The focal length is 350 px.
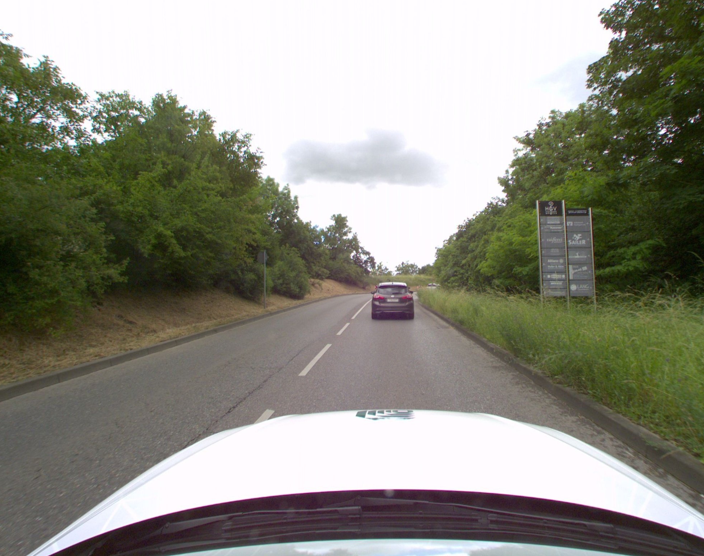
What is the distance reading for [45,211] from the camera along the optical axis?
7823 mm

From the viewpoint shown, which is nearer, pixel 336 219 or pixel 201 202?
pixel 201 202

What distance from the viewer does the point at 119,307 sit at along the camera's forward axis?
10.9m

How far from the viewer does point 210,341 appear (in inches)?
362

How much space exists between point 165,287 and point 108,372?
8.85 meters

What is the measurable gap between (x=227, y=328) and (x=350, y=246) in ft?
148

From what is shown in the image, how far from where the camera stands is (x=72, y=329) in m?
8.17

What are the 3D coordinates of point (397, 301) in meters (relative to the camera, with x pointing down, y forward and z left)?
(0.93, 13.64, -1.83)

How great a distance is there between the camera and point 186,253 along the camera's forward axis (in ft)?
35.9

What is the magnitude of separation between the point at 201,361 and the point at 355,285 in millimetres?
45223

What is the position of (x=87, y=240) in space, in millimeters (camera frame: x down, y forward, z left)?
(-926, 9333, 6568)

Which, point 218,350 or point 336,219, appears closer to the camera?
point 218,350

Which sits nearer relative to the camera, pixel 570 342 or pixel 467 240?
pixel 570 342

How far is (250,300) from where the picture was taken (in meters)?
19.7

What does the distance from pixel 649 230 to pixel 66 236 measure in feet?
55.3

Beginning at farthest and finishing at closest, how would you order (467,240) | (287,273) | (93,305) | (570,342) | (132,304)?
(287,273) → (467,240) → (132,304) → (93,305) → (570,342)

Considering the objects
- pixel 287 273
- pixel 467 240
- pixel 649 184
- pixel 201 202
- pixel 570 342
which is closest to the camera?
pixel 570 342

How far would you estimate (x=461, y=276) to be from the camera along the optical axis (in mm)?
21631

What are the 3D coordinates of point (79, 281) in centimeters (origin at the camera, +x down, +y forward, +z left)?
(9, 873, 630)

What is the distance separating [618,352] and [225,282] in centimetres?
1778

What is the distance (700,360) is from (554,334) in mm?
1593

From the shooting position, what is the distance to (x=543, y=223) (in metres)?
8.90

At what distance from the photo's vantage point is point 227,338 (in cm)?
957
